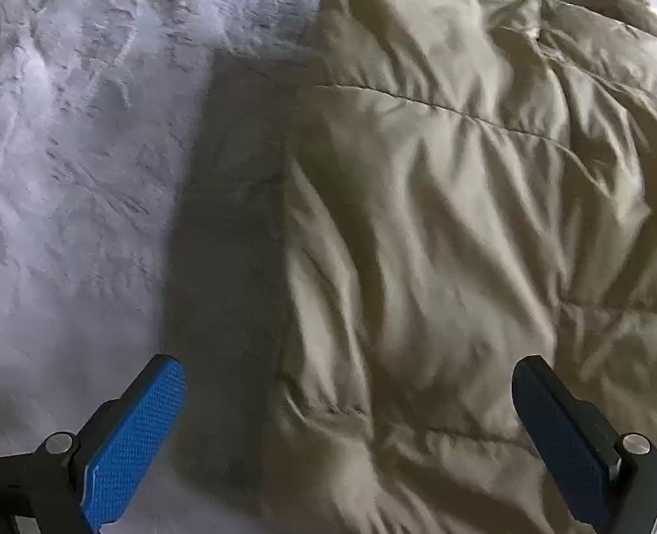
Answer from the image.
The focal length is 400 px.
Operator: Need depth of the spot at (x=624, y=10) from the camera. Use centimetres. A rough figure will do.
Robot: about 16 centimetres
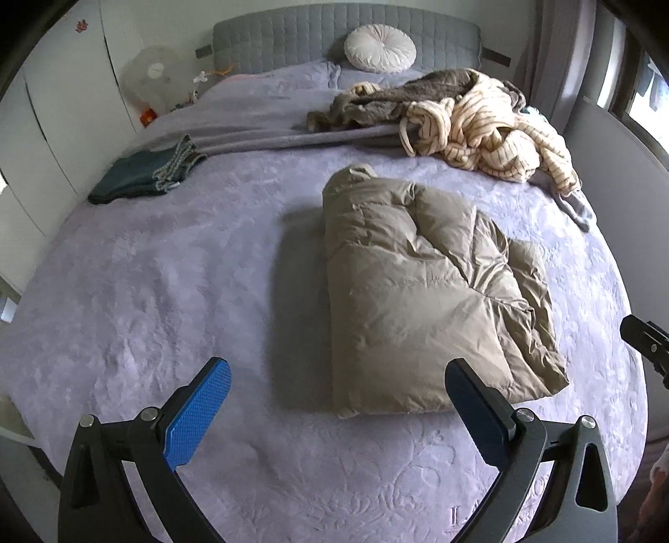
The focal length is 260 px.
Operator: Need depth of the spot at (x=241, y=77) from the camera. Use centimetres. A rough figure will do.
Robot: about 103 centimetres
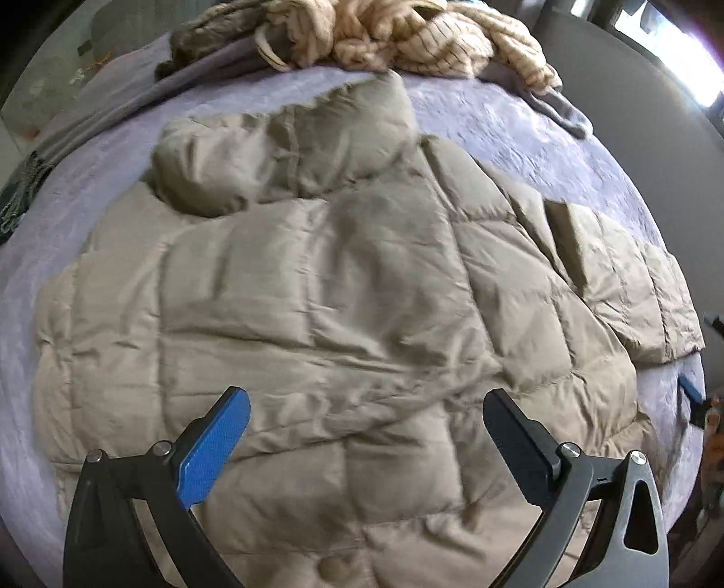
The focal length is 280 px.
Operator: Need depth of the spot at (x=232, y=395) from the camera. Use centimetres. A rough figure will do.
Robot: about 10 centimetres
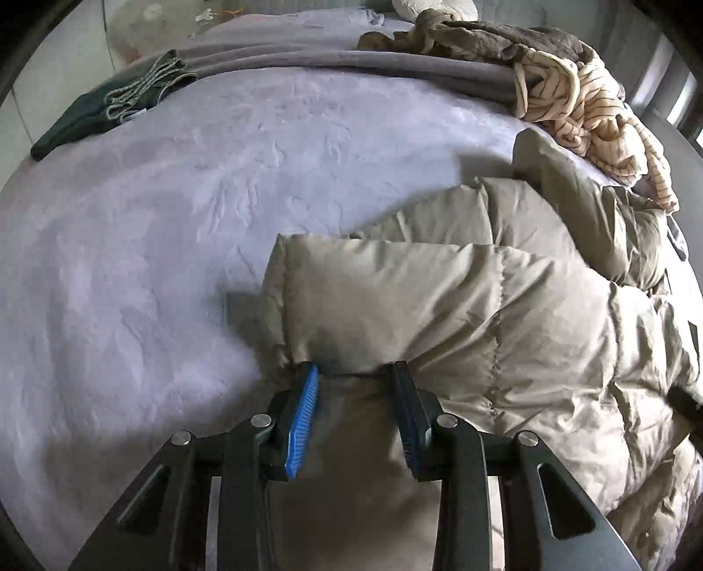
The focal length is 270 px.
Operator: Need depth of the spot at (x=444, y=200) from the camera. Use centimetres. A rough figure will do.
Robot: about 15 centimetres
